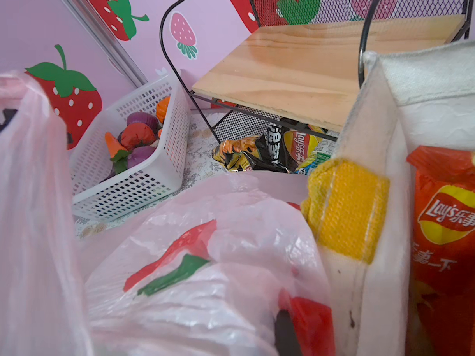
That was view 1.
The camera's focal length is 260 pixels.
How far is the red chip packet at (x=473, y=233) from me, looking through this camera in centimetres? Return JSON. {"answer_cm": 13}
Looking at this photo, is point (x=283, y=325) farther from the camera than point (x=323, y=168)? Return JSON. {"answer": false}
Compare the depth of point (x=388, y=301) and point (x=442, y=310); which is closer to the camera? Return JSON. {"answer": "point (x=388, y=301)"}
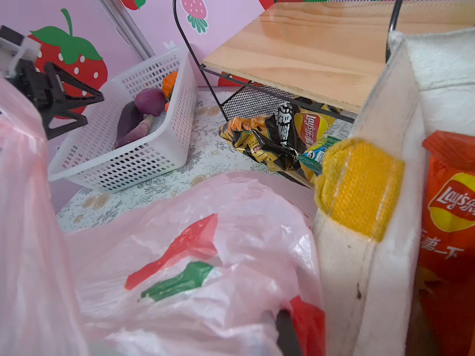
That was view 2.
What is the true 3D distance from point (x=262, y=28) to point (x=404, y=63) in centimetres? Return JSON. {"answer_cm": 28}
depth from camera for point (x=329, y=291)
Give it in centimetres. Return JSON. {"answer_cm": 9}
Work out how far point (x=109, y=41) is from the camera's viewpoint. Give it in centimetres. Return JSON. {"answer_cm": 73}
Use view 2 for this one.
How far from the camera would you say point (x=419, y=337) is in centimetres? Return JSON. {"answer_cm": 18}
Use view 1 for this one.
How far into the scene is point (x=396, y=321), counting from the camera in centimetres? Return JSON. {"answer_cm": 10}
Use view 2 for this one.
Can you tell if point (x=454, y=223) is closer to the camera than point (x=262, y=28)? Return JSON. {"answer": true}
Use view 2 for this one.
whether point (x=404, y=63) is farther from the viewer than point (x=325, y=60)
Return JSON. {"answer": false}
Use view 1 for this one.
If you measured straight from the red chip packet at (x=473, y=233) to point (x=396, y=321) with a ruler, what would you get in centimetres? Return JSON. {"answer_cm": 8}
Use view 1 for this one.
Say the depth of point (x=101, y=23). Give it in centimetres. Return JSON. {"answer_cm": 71}
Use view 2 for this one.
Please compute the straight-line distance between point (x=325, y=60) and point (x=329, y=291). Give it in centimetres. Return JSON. {"answer_cm": 21}
